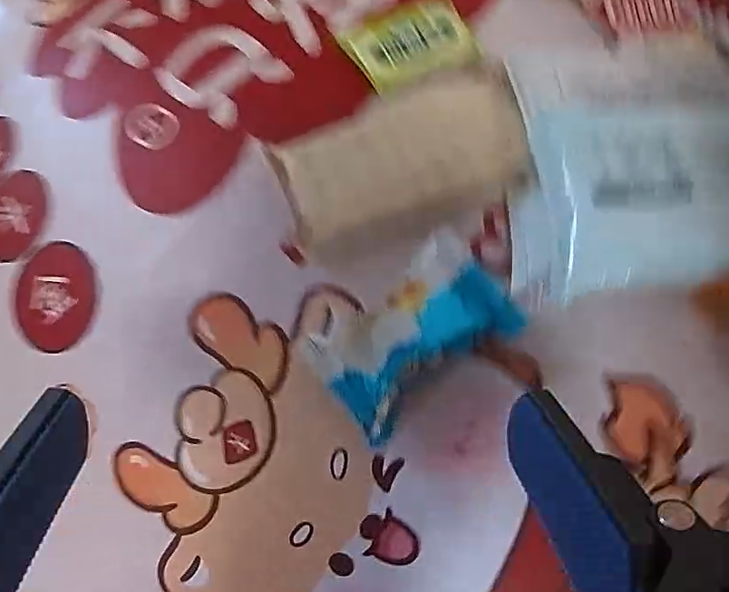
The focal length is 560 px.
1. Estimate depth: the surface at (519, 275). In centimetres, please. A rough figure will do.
Estimated at 22 cm.
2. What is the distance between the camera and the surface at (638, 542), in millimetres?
Estimated at 71 mm.
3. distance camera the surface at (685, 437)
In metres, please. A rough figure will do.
It's about 0.20 m away.
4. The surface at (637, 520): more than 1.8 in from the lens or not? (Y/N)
Y
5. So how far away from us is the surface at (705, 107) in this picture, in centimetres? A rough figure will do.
Looks like 20 cm.
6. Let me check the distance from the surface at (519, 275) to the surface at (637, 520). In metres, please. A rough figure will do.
approx 0.15 m
